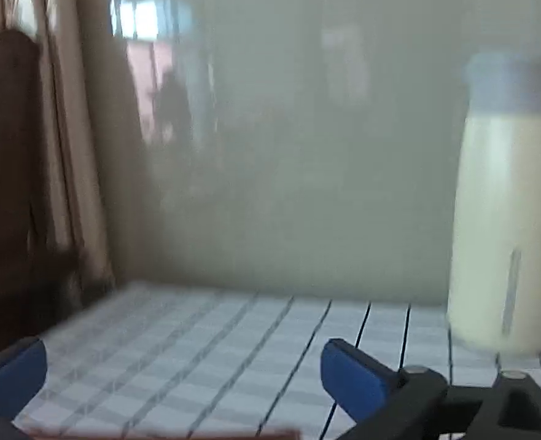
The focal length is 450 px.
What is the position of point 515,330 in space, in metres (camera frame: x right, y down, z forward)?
(0.228, 0.096, 0.367)

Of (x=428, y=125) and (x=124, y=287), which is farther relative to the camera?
(x=124, y=287)

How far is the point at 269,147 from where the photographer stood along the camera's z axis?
566 mm

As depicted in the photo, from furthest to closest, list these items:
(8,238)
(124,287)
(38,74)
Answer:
(124,287) > (38,74) > (8,238)

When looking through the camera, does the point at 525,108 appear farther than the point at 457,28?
No

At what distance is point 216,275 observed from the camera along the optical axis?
0.62 meters

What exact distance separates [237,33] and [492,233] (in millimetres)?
383

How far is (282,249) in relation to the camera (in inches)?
23.08

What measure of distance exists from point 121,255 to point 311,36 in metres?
0.42

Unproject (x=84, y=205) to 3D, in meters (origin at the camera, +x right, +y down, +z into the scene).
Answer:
(-0.269, -0.022, 0.629)

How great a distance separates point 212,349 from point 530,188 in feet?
1.10

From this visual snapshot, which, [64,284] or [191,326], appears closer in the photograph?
[191,326]

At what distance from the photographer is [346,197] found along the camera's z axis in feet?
1.79

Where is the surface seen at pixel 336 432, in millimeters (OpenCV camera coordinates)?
(53, 152, 306)

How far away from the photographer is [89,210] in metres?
0.63

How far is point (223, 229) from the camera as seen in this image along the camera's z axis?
2.000 ft

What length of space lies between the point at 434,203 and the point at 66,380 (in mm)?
437

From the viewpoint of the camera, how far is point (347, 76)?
51.7 cm

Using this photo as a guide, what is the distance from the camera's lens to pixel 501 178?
0.36 metres

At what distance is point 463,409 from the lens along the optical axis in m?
0.08

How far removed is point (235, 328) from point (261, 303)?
7.1 cm

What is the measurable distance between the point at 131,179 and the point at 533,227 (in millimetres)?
524

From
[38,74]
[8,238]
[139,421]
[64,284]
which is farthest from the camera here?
[64,284]
